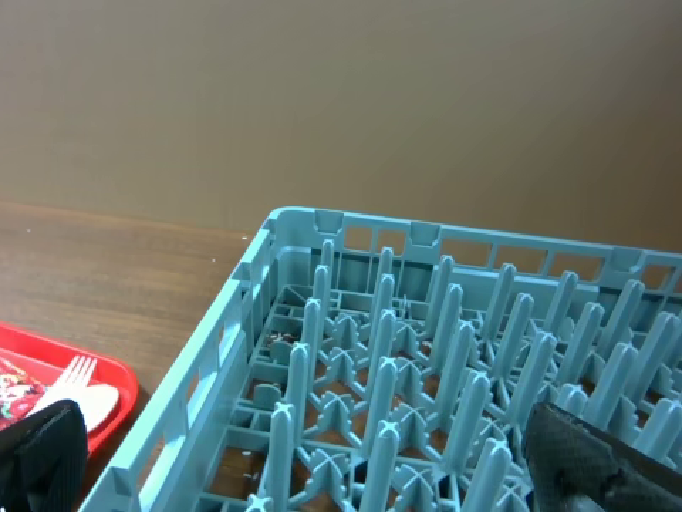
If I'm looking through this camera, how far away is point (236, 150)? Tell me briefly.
59.6 cm or so.
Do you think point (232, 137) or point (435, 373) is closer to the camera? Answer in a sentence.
It's point (435, 373).
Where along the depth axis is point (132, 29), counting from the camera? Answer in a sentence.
The depth is 54.6 cm.
